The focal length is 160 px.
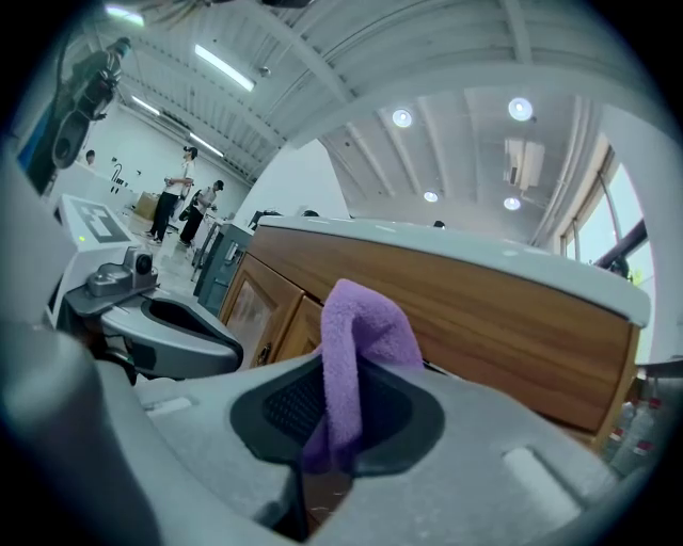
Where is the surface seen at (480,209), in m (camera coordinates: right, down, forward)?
(4.823, -2.280, 4.438)

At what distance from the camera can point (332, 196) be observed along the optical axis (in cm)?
439.0

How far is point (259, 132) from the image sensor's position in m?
2.407

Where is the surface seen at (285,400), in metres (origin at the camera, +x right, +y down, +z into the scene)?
(-0.027, 0.059, 0.061)

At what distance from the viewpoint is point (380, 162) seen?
5.184m

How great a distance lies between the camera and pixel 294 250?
231 mm

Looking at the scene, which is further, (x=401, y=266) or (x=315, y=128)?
(x=315, y=128)

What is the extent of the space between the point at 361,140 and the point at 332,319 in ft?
20.454

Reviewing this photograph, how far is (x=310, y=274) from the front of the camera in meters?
0.190

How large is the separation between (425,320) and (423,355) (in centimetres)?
2.4

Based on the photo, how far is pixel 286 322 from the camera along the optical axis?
18.4 centimetres

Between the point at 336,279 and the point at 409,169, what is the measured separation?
6578 mm

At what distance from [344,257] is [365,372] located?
115 mm

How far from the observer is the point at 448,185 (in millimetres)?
4785

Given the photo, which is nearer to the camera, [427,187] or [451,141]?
[451,141]

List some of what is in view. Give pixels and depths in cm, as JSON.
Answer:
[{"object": "cloth", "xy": [352, 353], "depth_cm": 7.9}]

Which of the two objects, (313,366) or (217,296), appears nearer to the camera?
(313,366)

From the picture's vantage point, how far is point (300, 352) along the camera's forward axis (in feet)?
0.513
